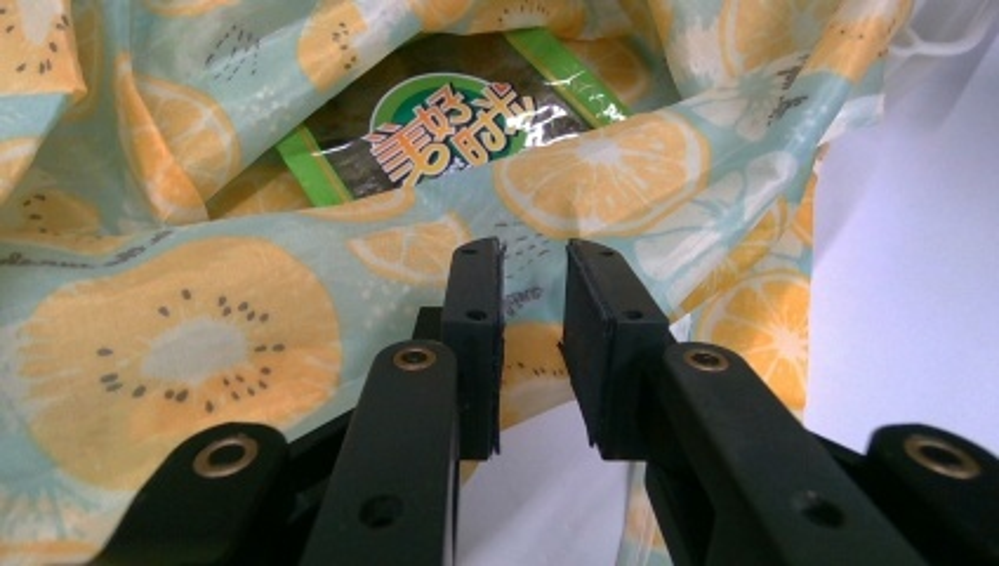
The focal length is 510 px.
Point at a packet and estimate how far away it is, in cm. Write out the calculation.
Position in the image: (467, 100)
Opposite edges: (282, 152), (577, 62)
Size in pixels = sqrt((577 - 282)^2 + (152 - 62)^2) = 308 px
Actual size ≈ 10.3 cm
Distance = focal length * actual size / size in pixels = 510 * 10.3 / 308 = 17.1 cm
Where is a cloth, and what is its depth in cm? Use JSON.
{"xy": [206, 300], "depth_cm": 8.6}
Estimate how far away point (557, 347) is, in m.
0.101
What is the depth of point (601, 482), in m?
0.138
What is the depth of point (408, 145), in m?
0.159
